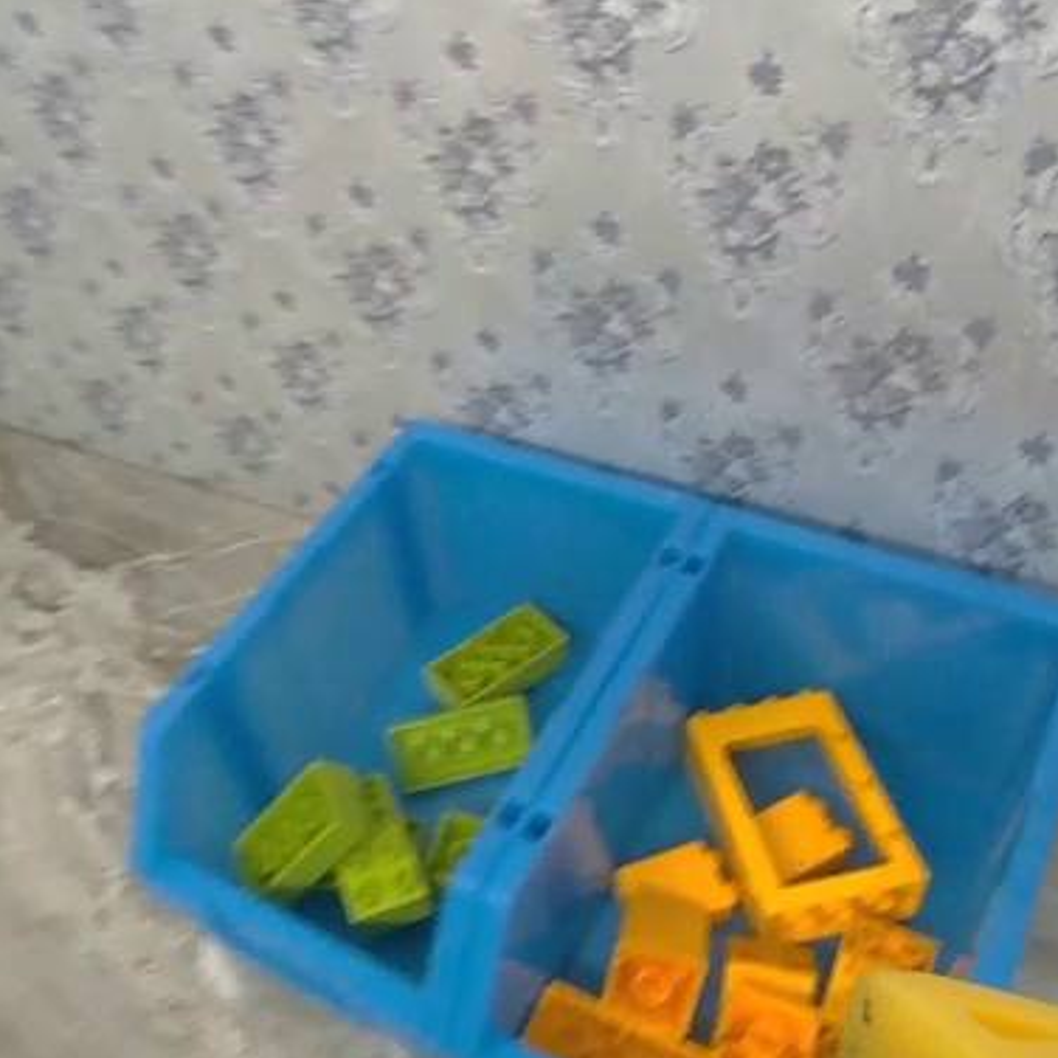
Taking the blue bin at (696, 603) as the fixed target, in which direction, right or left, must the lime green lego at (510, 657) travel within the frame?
right
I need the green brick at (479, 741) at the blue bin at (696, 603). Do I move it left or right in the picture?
right
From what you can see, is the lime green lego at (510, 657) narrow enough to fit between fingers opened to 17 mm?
no
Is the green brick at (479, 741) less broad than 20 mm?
no
